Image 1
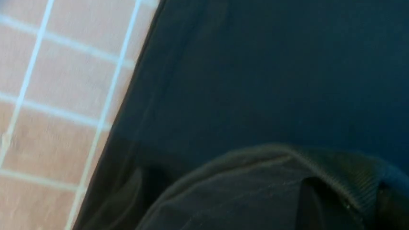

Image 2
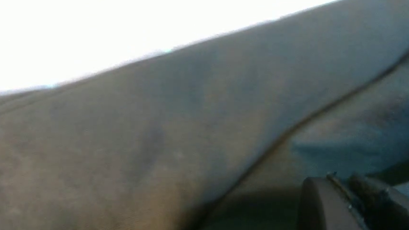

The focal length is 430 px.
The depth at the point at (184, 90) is 178 millimetres.
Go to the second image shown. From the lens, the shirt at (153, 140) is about 173 millimetres away.
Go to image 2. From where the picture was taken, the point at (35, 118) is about 166 millimetres away.
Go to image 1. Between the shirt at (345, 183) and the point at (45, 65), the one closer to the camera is the shirt at (345, 183).
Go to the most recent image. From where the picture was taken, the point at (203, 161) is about 175 millimetres away.
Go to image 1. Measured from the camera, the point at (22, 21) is 238 millimetres away.
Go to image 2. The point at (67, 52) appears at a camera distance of 165 millimetres.
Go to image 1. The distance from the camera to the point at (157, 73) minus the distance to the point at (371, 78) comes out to -61 millimetres.
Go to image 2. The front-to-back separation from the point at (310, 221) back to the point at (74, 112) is 60 millimetres.
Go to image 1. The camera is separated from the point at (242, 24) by 293 millimetres.
